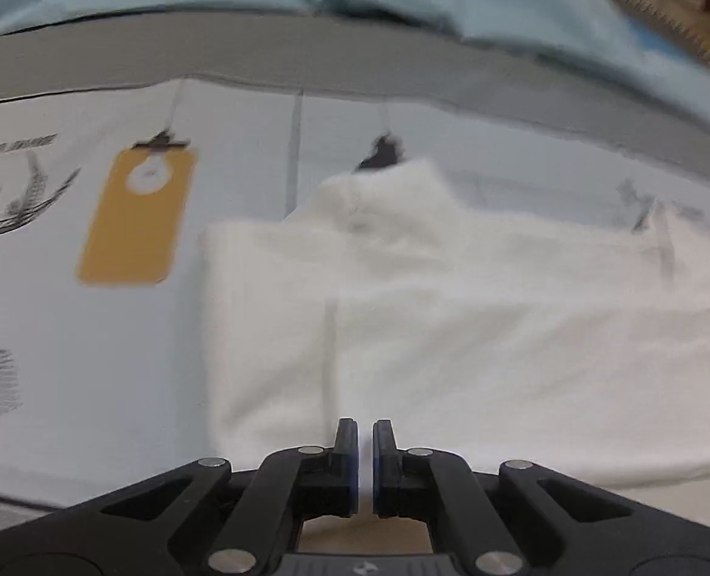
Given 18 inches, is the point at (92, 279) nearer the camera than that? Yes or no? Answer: Yes.
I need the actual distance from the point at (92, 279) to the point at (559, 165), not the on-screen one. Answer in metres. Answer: 0.382 metres.
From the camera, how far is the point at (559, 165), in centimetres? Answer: 37.5 centimetres.
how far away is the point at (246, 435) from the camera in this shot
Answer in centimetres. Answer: 19.5 centimetres.
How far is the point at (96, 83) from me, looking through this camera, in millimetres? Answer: 335 millimetres.
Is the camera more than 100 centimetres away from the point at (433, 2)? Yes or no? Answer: No.
